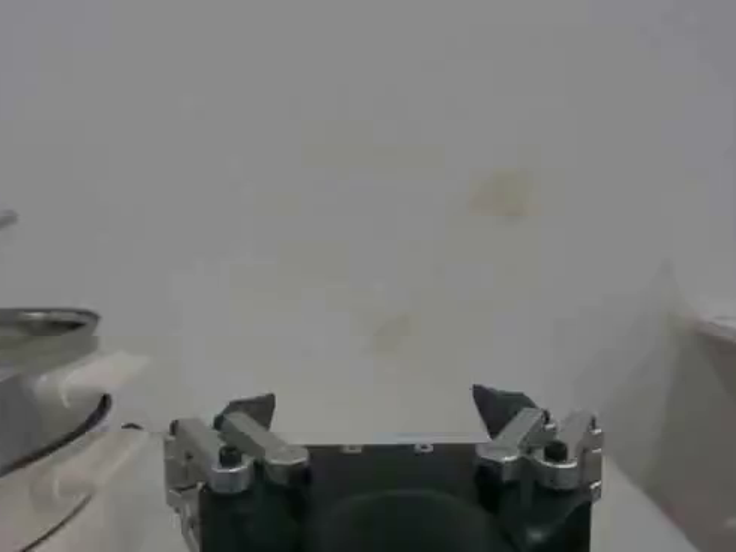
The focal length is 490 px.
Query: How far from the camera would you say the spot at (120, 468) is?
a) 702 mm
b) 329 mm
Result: b
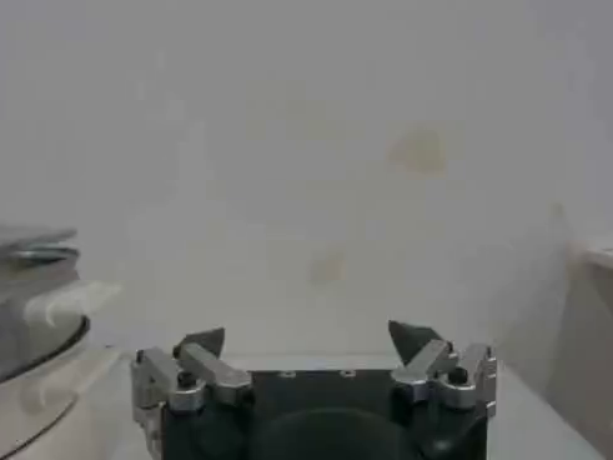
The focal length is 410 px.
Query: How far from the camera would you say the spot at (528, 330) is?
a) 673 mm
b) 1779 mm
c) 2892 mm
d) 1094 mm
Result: a
